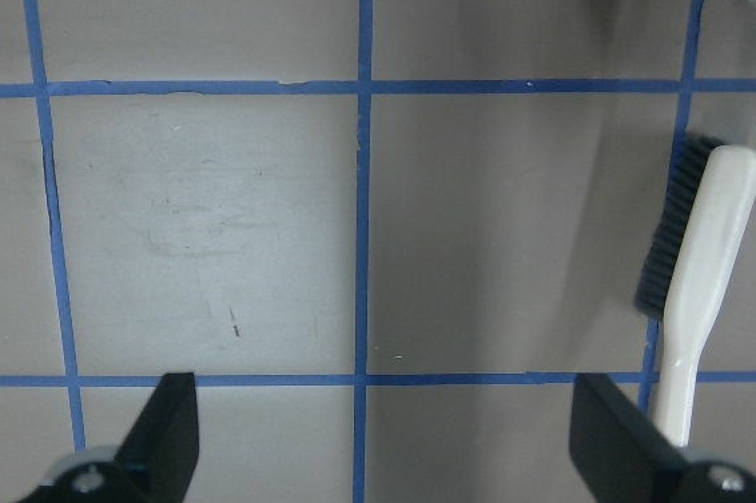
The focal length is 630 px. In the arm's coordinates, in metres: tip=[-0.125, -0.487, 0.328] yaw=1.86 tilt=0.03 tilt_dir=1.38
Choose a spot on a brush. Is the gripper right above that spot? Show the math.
Brush: at (692, 255)
Spot straight below the gripper: (352, 193)
Error right in the image ~ 0.236 m
Error up in the image ~ -0.041 m
Image right, in the arm's axes = (cos(yaw), sin(yaw)) = (cos(1.86), sin(1.86)) = (-0.285, 0.958)
Image up, in the arm's axes = (-sin(yaw), cos(yaw)) = (-0.958, -0.285)
Move = error right * image right + error up * image up = 0.236 * (-0.285, 0.958) + (-0.041) * (-0.958, -0.285) = (-0.028, 0.238) m
Goal = tip + move = (-0.125, -0.487) + (-0.028, 0.238) = (-0.153, -0.249) m
Length of the move = sqrt((-0.028)**2 + 0.238**2) = 0.240 m
Lined up (within 0.02 m)? 0.240 >= 0.02, so no
